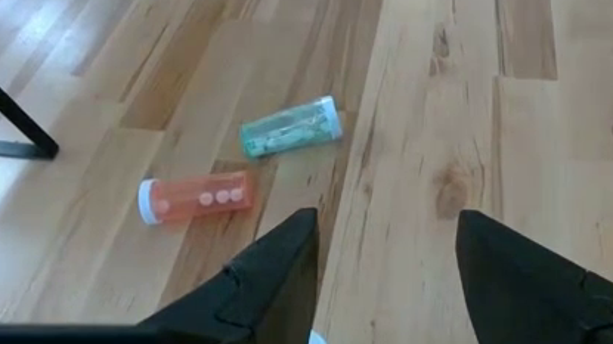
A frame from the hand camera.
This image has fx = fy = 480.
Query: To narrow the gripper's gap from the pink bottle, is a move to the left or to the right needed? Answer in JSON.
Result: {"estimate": "left"}
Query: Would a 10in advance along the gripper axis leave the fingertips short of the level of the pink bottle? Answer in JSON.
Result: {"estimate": false}
